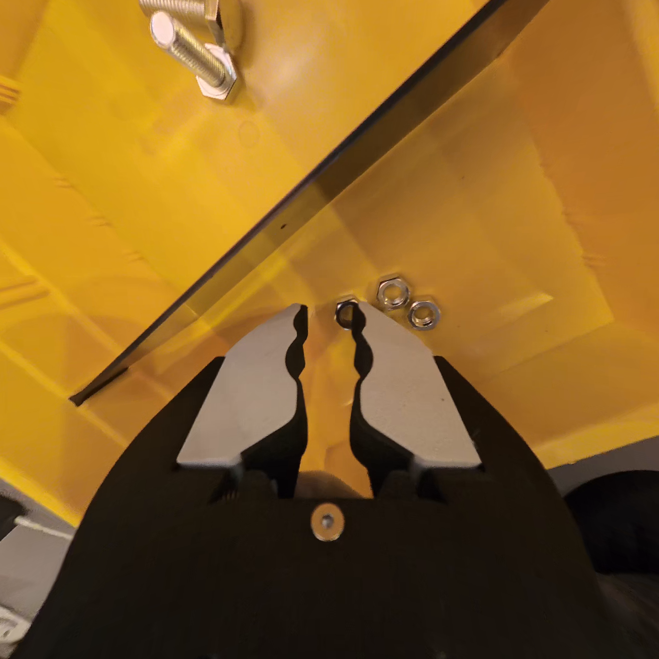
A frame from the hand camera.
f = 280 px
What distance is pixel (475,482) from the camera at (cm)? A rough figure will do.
About 6 cm.

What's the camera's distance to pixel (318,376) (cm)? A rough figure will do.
About 18 cm.

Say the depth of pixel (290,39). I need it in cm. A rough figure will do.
About 11 cm.

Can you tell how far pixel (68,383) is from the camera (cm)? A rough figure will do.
About 11 cm.

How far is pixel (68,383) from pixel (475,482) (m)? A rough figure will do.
About 0.14 m.

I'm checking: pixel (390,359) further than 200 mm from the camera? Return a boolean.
False

